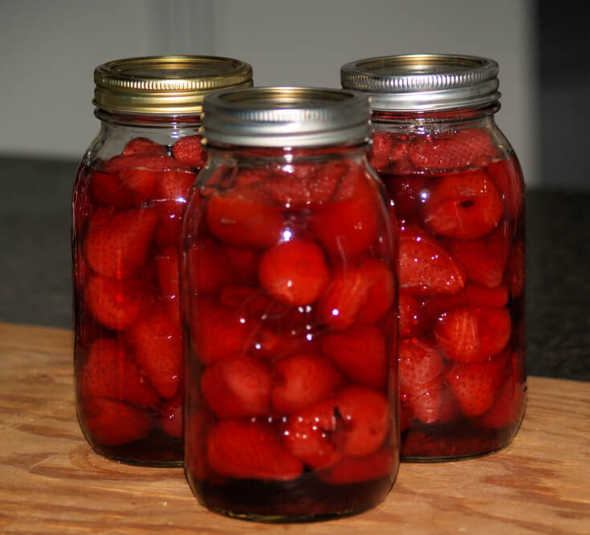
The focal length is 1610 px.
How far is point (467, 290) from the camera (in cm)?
75.0
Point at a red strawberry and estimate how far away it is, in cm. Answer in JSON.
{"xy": [159, 350], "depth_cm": 75.5}
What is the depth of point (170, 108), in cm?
73.9
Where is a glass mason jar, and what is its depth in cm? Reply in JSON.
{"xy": [290, 309], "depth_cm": 68.4}
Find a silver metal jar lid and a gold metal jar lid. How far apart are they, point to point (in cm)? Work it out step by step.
Silver metal jar lid: pixel (286, 117), depth: about 66.9 cm
Gold metal jar lid: pixel (164, 83), depth: about 73.5 cm
Gap across the image: about 6.0 cm
Depth gap = 73.5 - 66.9 = 6.6 cm
Straight-line distance = sqrt(gap across the image^2 + depth gap^2) = sqrt(6.0^2 + 6.6^2) = 8.9 cm
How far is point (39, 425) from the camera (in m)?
0.838
